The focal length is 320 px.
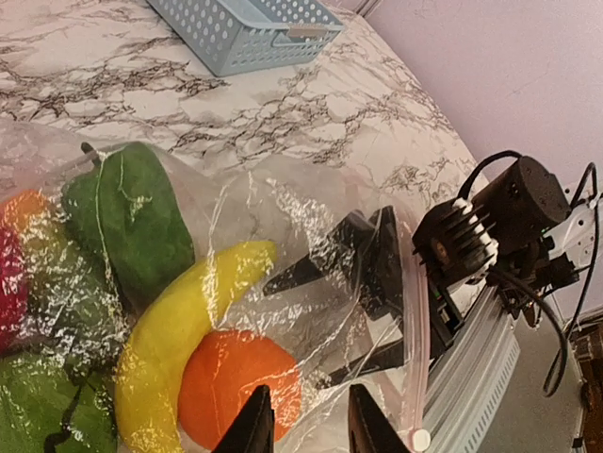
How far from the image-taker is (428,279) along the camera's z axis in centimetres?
19.3

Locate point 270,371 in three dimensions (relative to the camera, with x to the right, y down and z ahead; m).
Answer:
(-0.020, 0.074, 0.158)

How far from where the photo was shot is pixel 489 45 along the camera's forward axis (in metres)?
0.575

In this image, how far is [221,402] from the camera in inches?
5.40

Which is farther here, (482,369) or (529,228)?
(482,369)

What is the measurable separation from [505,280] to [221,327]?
0.253 meters

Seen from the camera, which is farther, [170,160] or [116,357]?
[170,160]

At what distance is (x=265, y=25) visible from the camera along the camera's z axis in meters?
0.274

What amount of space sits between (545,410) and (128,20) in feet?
2.956

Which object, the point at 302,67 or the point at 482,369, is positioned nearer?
the point at 482,369

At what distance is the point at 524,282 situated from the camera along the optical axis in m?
0.254

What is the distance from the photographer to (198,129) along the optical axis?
28.0 centimetres

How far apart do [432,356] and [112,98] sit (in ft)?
1.108

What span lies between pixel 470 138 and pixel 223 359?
0.754 m

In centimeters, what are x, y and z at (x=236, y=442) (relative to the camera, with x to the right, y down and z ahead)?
(-1.6, 4.9, 6.2)

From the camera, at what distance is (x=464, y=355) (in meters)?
0.344

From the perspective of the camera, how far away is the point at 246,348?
0.520 ft

